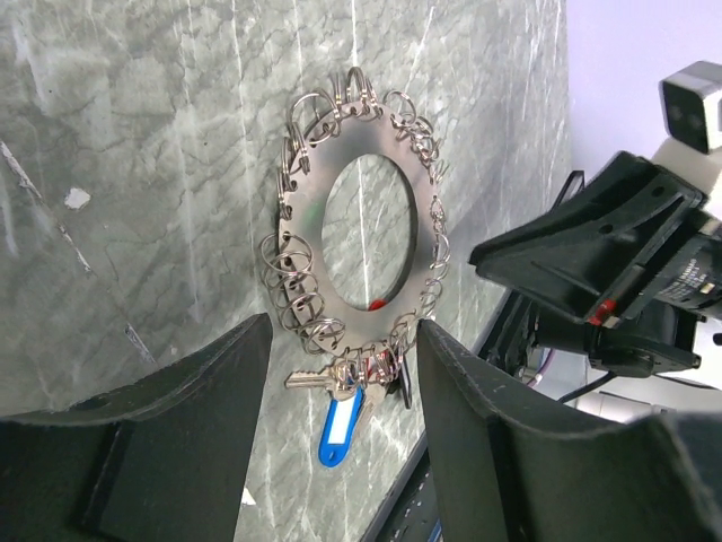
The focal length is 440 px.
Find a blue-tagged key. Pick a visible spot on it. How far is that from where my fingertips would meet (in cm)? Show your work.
Where the fingertips would meet: pixel (341, 326), depth ≈ 14.9 cm
Blue-tagged key: pixel (342, 417), depth ≈ 24.5 cm
Forward = object depth - fingertip depth = 24.5 - 14.9 = 9.6 cm
Right of the fingertips ≈ -0.4 cm
Down from the fingertips ≈ 6.2 cm
Total distance = sqrt(forward^2 + right^2 + down^2) = sqrt(9.6^2 + (-0.4)^2 + 6.2^2) = 11.4 cm
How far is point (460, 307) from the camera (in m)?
0.36
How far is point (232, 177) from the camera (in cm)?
17.4
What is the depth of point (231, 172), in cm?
17.3
